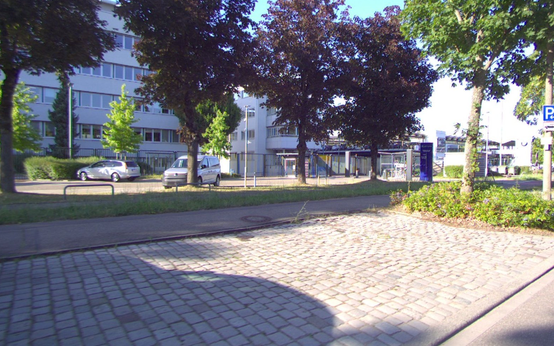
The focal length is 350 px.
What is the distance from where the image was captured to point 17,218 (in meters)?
7.56

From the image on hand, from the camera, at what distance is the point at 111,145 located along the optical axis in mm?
26760

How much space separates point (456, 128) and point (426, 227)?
11.2 ft

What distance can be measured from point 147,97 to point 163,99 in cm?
111

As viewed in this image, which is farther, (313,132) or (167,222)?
(313,132)

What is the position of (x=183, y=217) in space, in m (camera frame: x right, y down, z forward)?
(-2.21, 1.01, 8.46)

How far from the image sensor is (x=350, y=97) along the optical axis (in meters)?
24.6

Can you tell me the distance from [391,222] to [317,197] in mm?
4485

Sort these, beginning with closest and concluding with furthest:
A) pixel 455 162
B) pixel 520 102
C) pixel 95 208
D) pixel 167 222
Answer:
pixel 167 222 < pixel 95 208 < pixel 520 102 < pixel 455 162

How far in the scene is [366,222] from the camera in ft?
28.5

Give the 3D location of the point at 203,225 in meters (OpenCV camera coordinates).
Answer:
(-1.55, 1.08, 7.55)

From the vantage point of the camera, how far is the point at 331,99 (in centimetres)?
2155

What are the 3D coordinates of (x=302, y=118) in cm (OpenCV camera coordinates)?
(149, -301, 2020)

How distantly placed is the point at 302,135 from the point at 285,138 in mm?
36640

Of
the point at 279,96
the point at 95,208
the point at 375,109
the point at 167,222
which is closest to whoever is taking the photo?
the point at 167,222

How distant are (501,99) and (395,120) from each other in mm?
11039

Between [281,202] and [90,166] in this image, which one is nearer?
[281,202]

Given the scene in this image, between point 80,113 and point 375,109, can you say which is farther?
point 80,113

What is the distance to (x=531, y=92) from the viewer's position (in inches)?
1008

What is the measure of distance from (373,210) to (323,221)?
246 cm

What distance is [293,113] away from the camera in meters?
19.1

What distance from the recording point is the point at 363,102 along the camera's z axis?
2111cm

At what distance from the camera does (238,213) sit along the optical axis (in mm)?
9059
